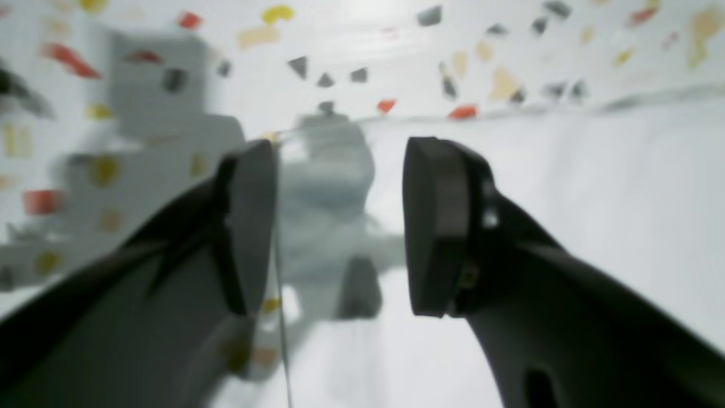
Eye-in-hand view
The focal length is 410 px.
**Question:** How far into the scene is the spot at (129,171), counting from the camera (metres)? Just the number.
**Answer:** 0.15

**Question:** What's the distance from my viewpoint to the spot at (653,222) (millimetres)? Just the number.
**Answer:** 170

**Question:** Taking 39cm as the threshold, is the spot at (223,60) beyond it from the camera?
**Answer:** No.

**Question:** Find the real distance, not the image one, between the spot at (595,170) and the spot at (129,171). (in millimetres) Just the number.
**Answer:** 182

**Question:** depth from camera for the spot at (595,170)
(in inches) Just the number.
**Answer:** 7

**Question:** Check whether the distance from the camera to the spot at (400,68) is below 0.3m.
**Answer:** Yes.

